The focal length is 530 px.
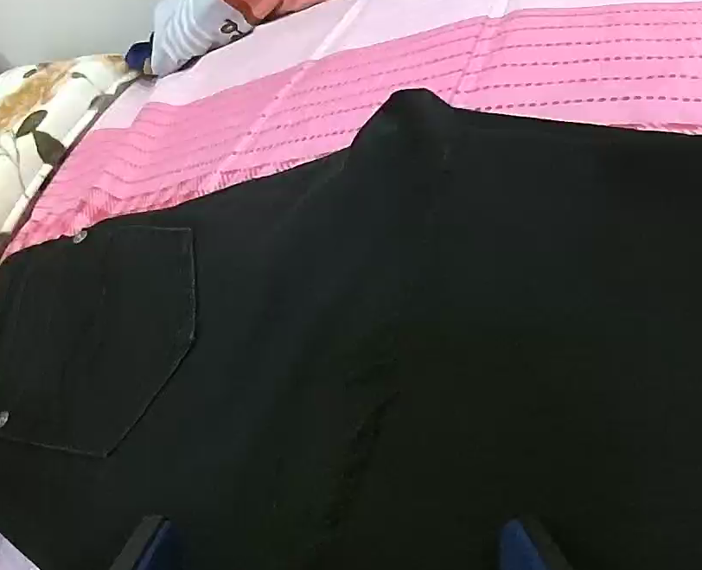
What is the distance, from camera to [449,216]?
0.176 meters

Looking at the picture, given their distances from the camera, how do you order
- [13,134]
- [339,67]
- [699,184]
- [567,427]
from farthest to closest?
[13,134]
[339,67]
[699,184]
[567,427]

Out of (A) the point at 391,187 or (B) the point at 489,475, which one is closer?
(B) the point at 489,475

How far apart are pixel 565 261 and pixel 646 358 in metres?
0.039

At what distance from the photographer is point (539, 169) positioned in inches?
6.90

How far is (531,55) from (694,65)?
86 mm

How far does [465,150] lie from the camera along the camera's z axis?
191 mm

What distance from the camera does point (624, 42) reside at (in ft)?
0.737

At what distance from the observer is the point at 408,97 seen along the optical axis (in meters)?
0.221

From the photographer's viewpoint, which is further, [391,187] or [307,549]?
[391,187]

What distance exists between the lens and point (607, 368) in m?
0.122

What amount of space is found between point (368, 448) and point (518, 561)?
5.7 cm

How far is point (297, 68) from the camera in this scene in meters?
0.393

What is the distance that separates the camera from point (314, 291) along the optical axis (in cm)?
18.3

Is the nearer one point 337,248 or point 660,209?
point 660,209

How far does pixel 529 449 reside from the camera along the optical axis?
0.392ft

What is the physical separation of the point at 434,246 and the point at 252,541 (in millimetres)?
107

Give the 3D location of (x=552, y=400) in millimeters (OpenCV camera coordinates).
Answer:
(50, 27, 124)

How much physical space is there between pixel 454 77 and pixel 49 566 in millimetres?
301

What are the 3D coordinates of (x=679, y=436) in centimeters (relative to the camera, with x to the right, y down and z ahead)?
(7.7, 3.1, 10.3)

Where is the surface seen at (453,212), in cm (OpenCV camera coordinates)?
(3.4, -2.5, 17.7)

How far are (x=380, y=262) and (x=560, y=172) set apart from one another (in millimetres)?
70

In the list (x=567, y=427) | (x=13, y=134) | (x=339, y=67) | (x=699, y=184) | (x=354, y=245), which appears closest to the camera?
(x=567, y=427)
